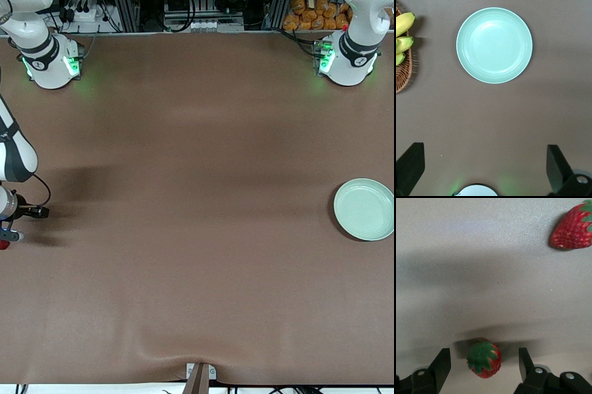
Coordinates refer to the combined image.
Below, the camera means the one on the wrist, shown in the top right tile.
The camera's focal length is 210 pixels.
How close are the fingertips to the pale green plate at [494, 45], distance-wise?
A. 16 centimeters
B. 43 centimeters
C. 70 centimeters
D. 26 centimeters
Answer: B.
